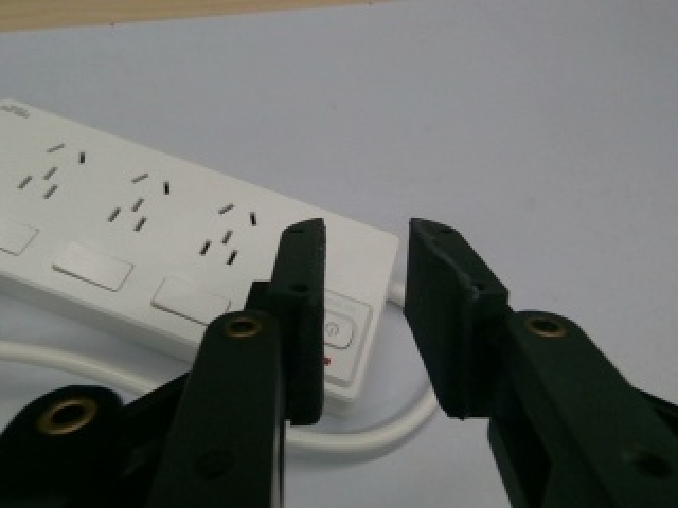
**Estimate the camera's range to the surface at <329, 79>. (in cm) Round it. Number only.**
32

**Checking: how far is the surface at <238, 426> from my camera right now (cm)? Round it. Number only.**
6

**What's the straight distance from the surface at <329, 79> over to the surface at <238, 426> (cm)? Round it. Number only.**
30

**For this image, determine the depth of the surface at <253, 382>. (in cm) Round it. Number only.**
6

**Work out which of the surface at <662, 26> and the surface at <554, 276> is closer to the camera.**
surface at <554, 276>

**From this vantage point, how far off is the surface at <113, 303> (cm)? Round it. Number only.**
18

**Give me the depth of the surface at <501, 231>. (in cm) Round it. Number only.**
28

